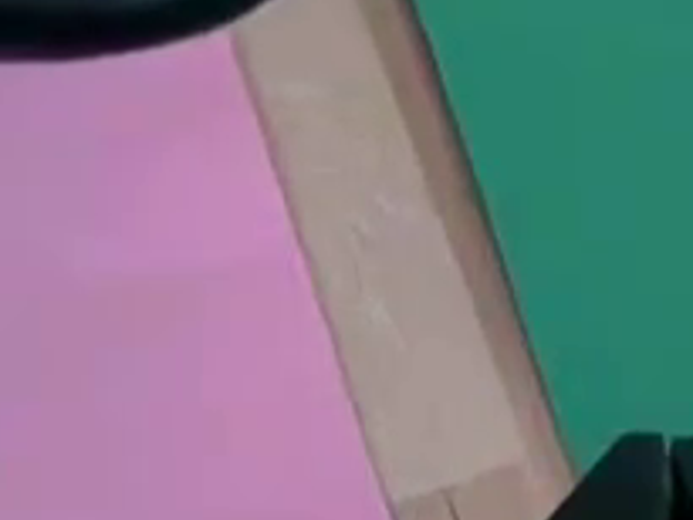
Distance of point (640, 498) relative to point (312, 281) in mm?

About 115 mm, straight-line.

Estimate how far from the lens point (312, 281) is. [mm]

196 mm or so.

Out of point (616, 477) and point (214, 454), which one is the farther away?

Looks like point (214, 454).

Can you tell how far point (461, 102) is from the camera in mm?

About 213 mm.

